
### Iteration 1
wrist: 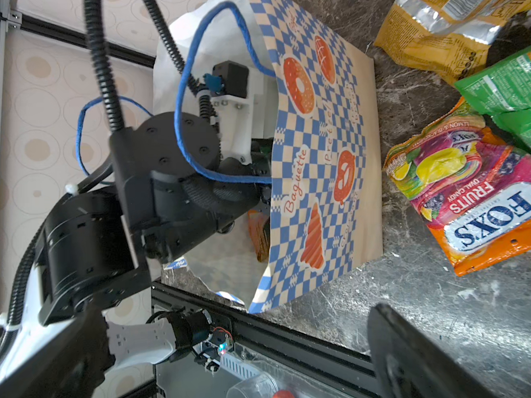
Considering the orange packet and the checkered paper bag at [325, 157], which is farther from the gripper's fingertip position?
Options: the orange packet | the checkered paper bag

the orange packet


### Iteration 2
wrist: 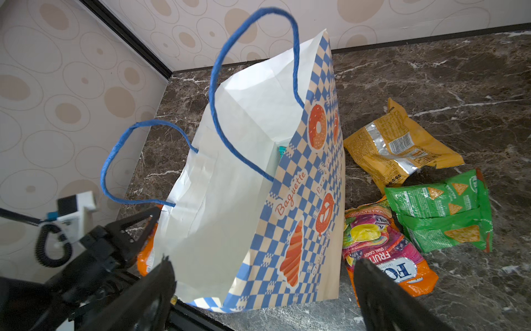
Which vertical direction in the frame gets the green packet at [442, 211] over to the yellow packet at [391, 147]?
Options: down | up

up

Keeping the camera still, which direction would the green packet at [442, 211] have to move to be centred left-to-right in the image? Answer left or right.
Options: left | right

left

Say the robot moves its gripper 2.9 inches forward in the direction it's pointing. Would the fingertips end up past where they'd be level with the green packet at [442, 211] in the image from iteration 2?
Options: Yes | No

No

